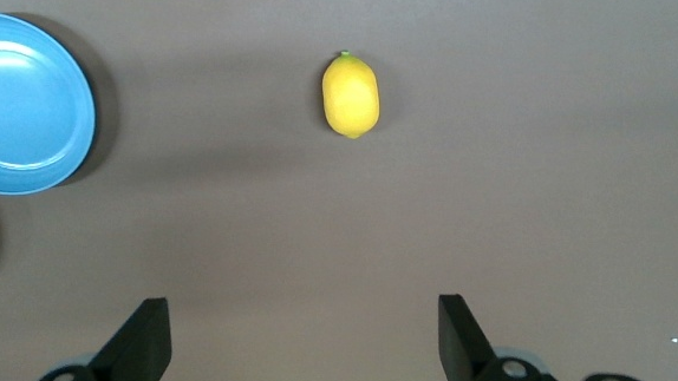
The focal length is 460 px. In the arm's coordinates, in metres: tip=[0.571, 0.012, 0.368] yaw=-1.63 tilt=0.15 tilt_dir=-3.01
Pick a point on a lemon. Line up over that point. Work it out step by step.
Lemon: at (350, 86)
Spot straight below the gripper: (313, 105)
Gap right in the picture ≈ 0.038 m
Gap up in the picture ≈ 0.030 m
Picture right, in the arm's axes = (cos(yaw), sin(yaw)) = (cos(-1.63), sin(-1.63)) = (-0.059, -0.998)
Picture up, in the arm's axes = (-sin(yaw), cos(yaw)) = (0.998, -0.059)
Move = gap right · picture right + gap up · picture up = 0.038 · (-0.059, -0.998) + 0.030 · (0.998, -0.059) = (0.028, -0.040) m
New position = tip + move = (0.571, 0.012) + (0.028, -0.040) = (0.599, -0.028) m
Length of the move = √(0.028² + (-0.040)²) = 0.049 m
Lined up already (within 0.02 m)? 0.049 ≥ 0.02, so no
